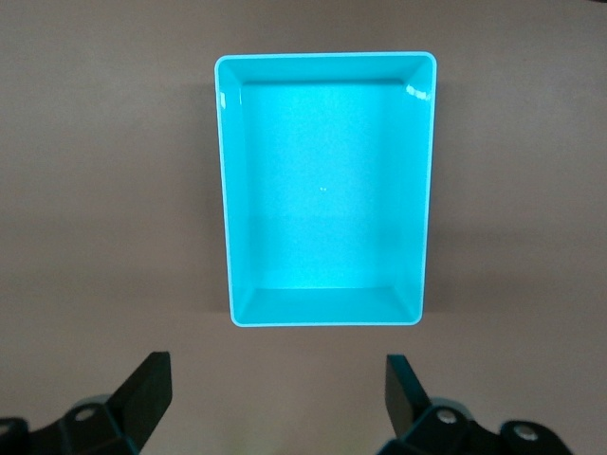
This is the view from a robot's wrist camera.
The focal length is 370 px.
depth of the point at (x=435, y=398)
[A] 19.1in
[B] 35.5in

A

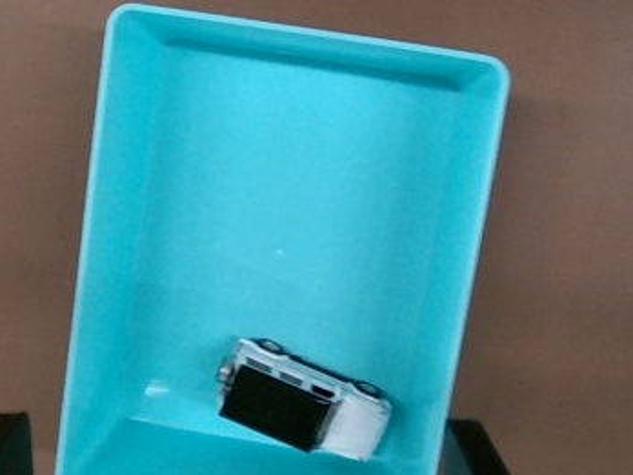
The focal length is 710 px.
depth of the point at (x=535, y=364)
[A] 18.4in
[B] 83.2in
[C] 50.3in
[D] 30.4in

A

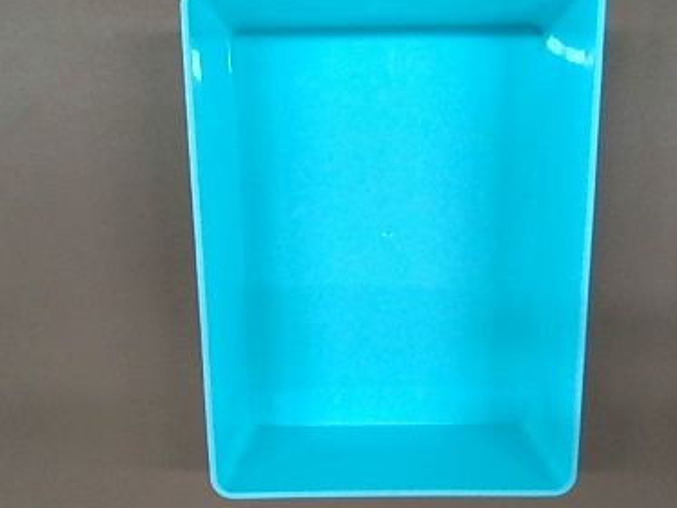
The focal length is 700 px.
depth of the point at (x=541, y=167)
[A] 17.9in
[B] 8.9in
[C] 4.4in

A

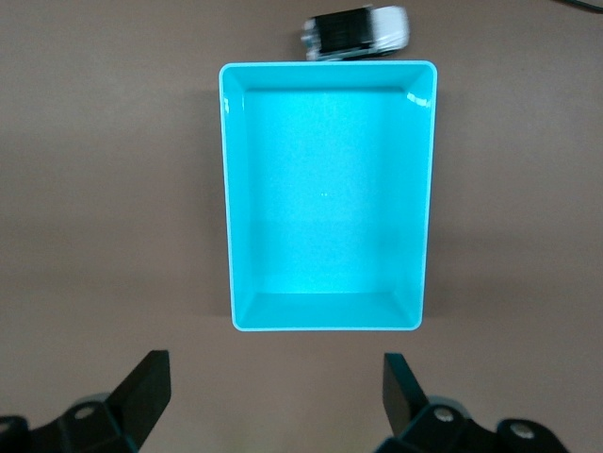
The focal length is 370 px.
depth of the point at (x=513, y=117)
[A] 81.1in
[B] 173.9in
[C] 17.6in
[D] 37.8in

C

